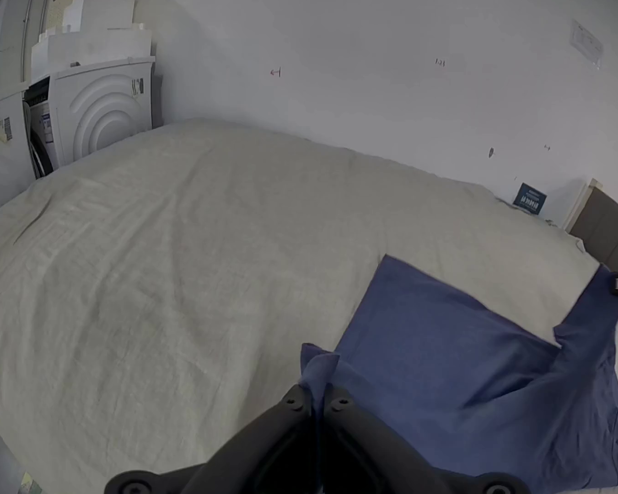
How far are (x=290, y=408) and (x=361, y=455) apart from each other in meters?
0.032

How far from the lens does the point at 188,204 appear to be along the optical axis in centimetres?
44.8

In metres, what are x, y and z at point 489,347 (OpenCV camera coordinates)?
(0.250, 0.135, 0.282)

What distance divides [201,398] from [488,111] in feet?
4.193

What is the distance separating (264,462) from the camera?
53 millimetres

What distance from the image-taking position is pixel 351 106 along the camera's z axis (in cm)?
97.7

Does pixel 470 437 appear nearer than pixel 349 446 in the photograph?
No

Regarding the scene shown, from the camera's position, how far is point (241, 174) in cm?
58.3

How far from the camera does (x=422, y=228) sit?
20.32 inches

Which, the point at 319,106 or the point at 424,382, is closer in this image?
the point at 424,382

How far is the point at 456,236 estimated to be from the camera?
523 millimetres

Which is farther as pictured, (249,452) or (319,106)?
(319,106)

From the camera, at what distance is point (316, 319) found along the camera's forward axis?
0.294 meters

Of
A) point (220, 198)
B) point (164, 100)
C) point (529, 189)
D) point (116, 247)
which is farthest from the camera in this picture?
point (164, 100)

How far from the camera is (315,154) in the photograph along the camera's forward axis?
2.687 feet

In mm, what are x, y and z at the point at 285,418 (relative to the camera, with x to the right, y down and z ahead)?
(-8, 57, 74)

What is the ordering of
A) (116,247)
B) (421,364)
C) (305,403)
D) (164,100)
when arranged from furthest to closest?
(164,100) → (116,247) → (421,364) → (305,403)

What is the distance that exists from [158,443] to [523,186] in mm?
1462

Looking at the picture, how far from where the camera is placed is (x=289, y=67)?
937 mm

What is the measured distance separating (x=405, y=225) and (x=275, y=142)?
57.4 centimetres

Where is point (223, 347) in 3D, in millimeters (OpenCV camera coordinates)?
(-89, 102, 246)

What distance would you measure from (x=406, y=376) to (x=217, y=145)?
804 mm

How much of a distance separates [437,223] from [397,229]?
14.0 centimetres
